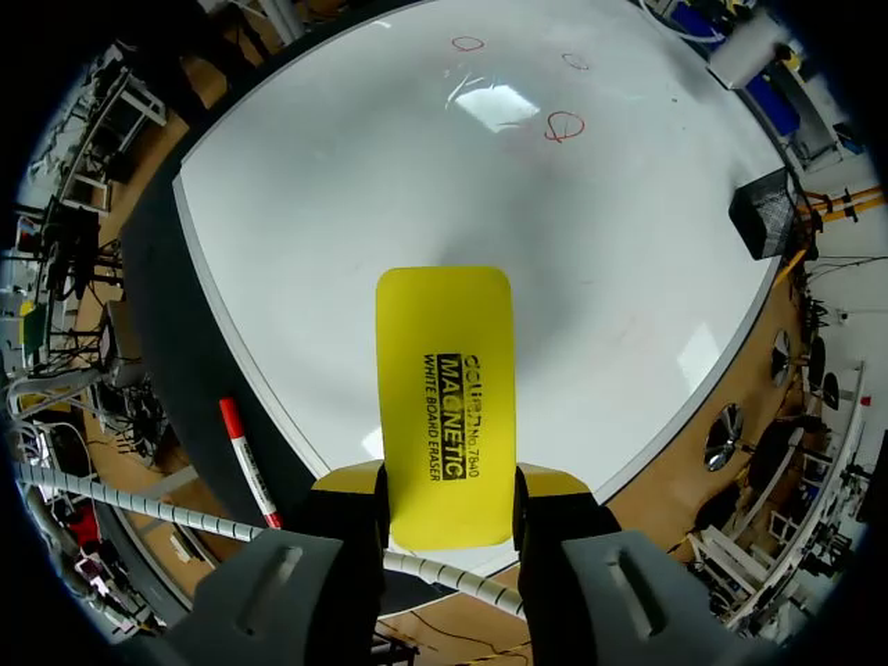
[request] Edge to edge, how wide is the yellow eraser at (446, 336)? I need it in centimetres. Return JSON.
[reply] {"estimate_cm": 4}
